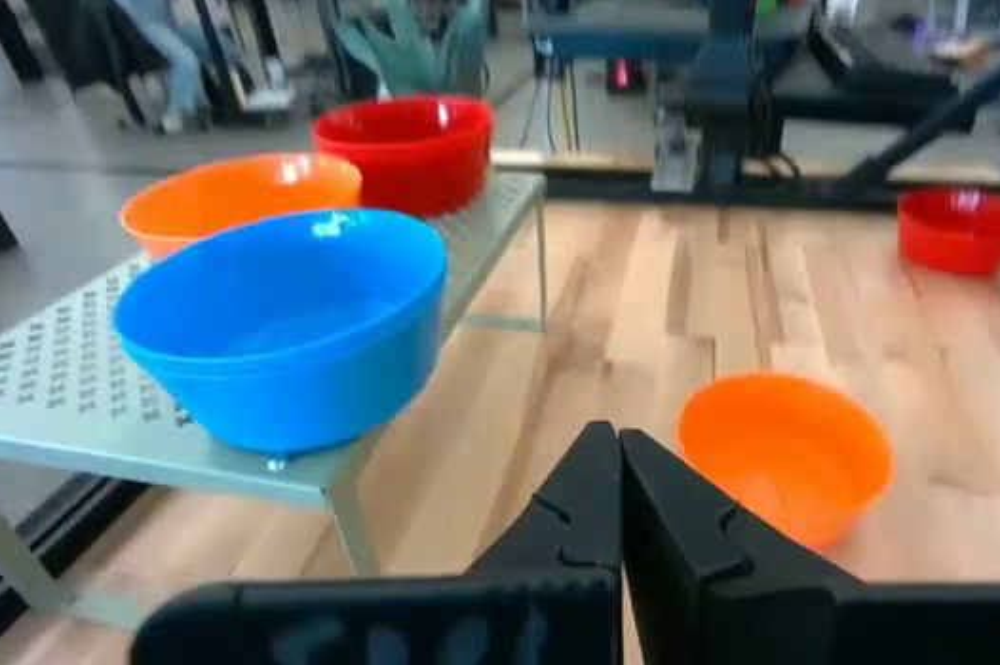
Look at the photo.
1. Would a 14 cm slot accommodate the blue bowl located at (278,322) widthwise?
yep
2. Which is closer: the blue bowl located at (278,322), the orange mini bowl located at (784,443)?
blue bowl
